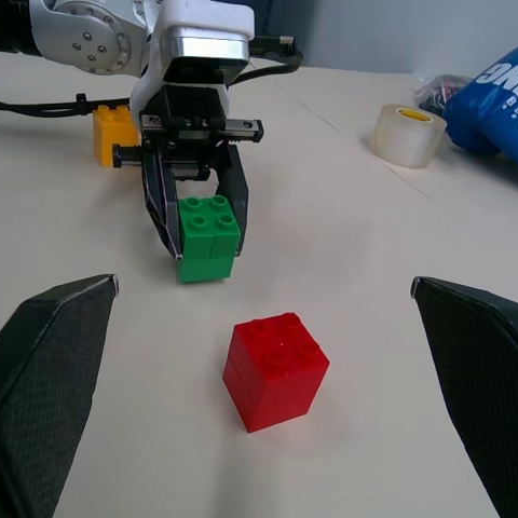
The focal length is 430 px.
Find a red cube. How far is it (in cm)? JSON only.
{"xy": [277, 366], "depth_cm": 16.9}
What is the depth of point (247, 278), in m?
0.265
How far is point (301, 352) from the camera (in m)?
0.176
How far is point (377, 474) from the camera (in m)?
0.177
